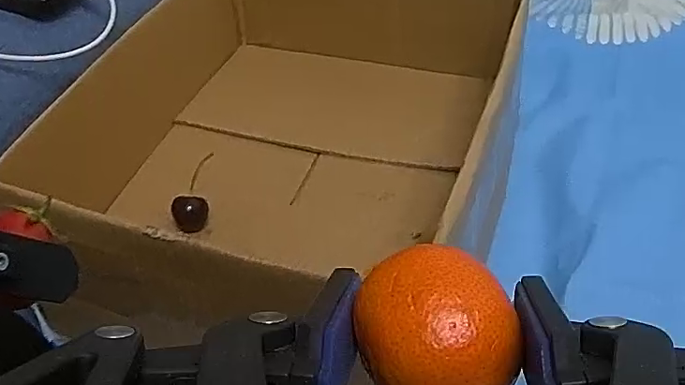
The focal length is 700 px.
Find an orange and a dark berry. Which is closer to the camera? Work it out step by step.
Orange: pixel (433, 318), depth ≈ 11.6 cm
Dark berry: pixel (188, 209), depth ≈ 45.4 cm
Depths: 11.6 < 45.4
Answer: orange
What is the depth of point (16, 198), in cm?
34.6
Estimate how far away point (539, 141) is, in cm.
58.5
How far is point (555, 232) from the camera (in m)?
0.497
